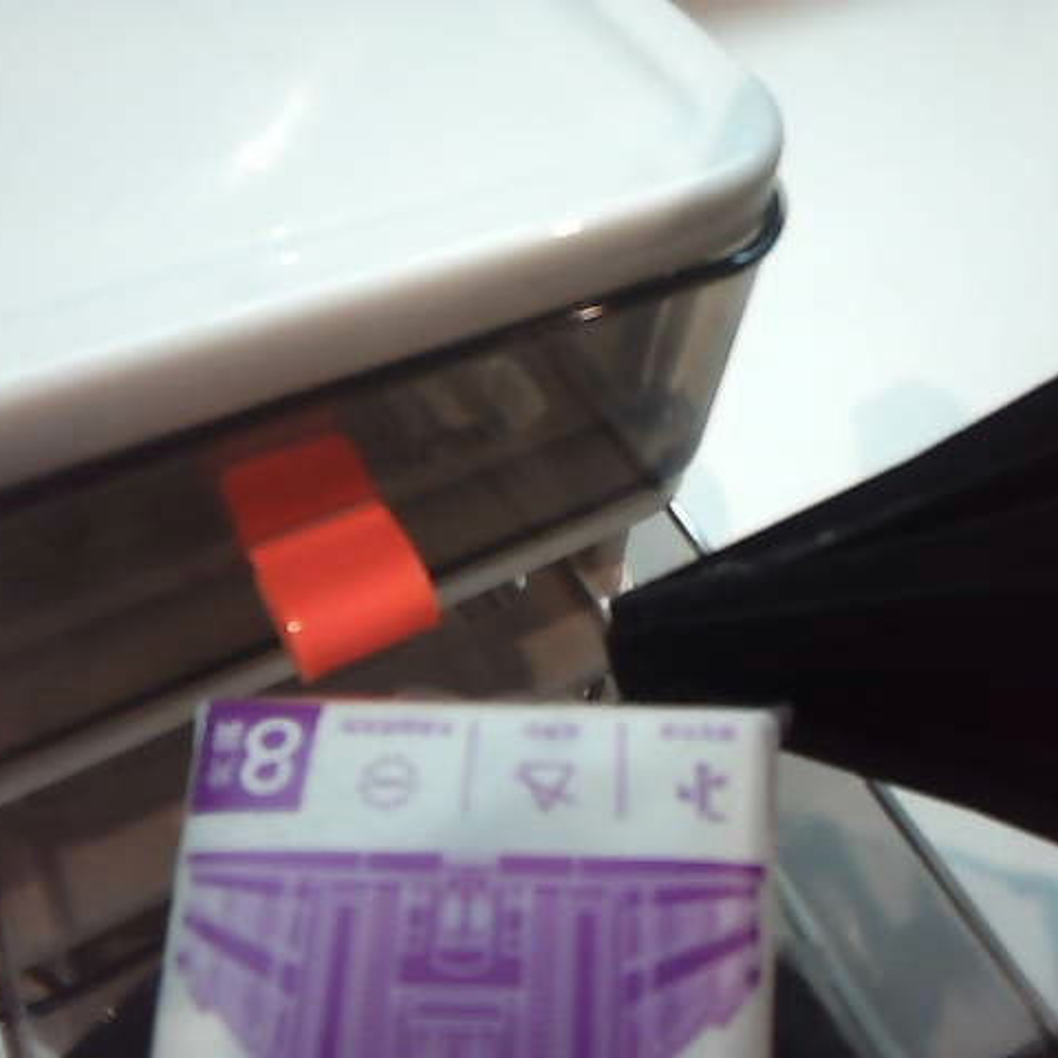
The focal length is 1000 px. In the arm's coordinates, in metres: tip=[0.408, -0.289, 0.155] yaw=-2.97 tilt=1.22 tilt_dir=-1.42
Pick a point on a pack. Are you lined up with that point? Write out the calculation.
Pack: at (468, 884)
Where the gripper would land, going straight down: (487, 932)
Gap right in the picture: about -0.001 m
Gap up in the picture: about -0.005 m (as if seen from straight overhead; perspective puts the point's pixel above the landing spot)
Picture right, in the arm's axes = (cos(yaw), sin(yaw)) = (cos(-2.97), sin(-2.97)) = (-0.985, -0.171)
Picture up, in the arm's axes = (-sin(yaw), cos(yaw)) = (0.171, -0.985)
Move = gap right * picture right + gap up * picture up = -0.001 * (-0.985, -0.171) + (-0.005) * (0.171, -0.985) = (0.000, 0.005) m
Target = tip + move = (0.408, -0.289) + (0.000, 0.005) = (0.408, -0.284) m
Length of the move = sqrt(0.000^2 + 0.005^2) = 0.005 m
Lined up (within 0.02 m)? 0.005 < 0.02, so yes
